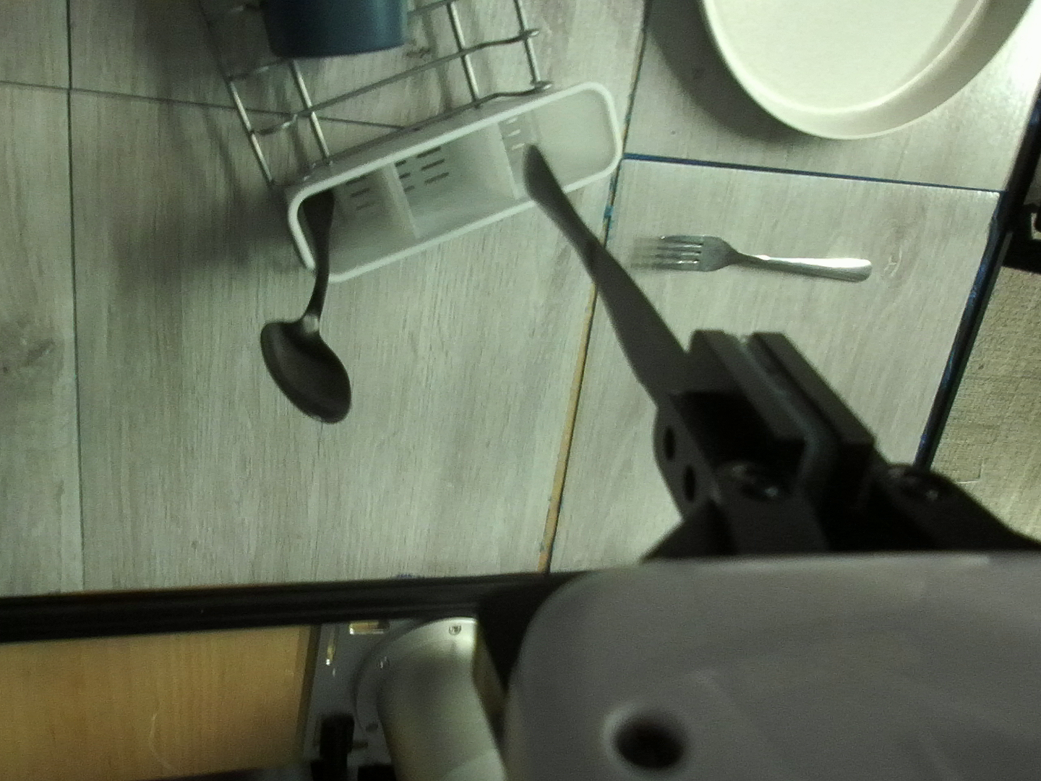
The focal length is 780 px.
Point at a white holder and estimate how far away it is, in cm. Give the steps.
Pixel: (453, 177)
Edge pixels: (292, 236), (613, 113)
Span in the image = √((613 − 292)² + (236 − 113)²) = 344 px
Actual span ≈ 16.5 cm
Distance from the camera = focal length × actual span / span in the image = 780 × 16.5 / 344 = 37.4 cm
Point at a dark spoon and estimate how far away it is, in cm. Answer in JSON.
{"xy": [307, 372], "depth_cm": 28.7}
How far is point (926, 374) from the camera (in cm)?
60.9
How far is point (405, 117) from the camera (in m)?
0.44
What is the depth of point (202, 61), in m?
0.40
